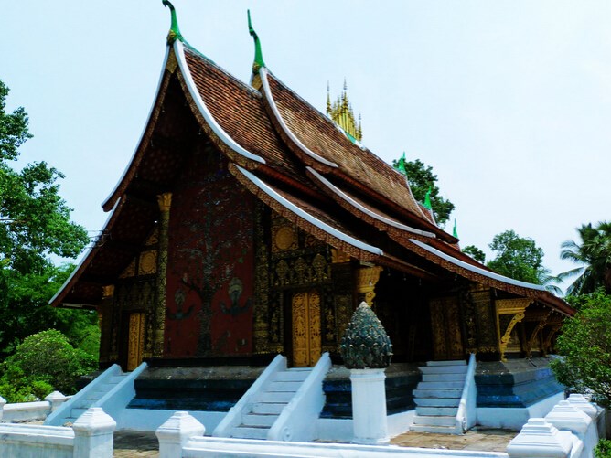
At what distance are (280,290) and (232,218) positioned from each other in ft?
5.73

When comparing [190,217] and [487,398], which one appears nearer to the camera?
[487,398]

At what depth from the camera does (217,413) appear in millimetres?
8542

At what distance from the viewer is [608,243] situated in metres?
25.9

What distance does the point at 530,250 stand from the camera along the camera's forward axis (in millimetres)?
37068

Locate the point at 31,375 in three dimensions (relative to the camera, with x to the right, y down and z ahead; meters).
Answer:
(-7.65, 4.09, 15.20)

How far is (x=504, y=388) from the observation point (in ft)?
27.8

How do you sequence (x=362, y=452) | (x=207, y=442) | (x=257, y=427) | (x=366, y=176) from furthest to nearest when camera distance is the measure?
(x=366, y=176)
(x=257, y=427)
(x=207, y=442)
(x=362, y=452)

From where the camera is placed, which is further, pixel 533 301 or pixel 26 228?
pixel 26 228

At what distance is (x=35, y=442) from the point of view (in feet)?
19.0

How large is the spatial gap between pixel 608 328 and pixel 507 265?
28501 millimetres

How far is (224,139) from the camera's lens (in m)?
8.92

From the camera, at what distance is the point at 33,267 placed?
17.3 m

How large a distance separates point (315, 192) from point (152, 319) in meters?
4.01

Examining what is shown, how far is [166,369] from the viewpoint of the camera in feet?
32.1

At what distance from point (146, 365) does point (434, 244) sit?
19.0ft

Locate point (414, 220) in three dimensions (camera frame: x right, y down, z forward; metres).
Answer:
(2.38, -0.18, 11.82)

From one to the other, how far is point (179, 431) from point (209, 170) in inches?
257

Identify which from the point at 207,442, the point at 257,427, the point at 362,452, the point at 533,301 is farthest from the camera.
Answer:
the point at 533,301

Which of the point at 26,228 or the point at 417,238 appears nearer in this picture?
the point at 417,238

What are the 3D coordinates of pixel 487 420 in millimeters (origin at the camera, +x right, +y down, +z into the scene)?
(2780, 2926, 8277)

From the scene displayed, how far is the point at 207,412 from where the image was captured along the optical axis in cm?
867

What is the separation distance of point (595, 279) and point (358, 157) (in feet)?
61.8
